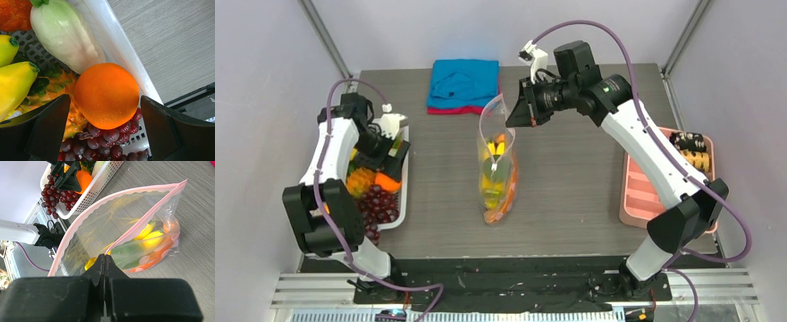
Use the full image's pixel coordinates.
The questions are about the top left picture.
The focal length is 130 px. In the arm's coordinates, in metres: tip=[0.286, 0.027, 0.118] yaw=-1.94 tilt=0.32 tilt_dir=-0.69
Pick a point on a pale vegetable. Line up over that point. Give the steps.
Pale vegetable: at (65, 35)
Spot straight below the gripper: (104, 97)
Offset right in the image ≈ -0.035 m
Offset up in the image ≈ 0.066 m
Image right, in the arm's axes = (cos(yaw), sin(yaw)) = (cos(-1.94), sin(-1.94)) = (-0.361, -0.933)
Image up, in the arm's axes = (-sin(yaw), cos(yaw)) = (0.933, -0.361)
Move = offset right · image right + offset up · image up = -0.035 · (-0.361, -0.933) + 0.066 · (0.933, -0.361) = (0.074, 0.009) m
Target = tip + move = (0.286, 0.027) + (0.074, 0.009) = (0.360, 0.036) m
Length of the move = √(0.074² + 0.009²) = 0.075 m
Lined up to begin with (within 0.02 m)? 0.075 ≥ 0.02, so no
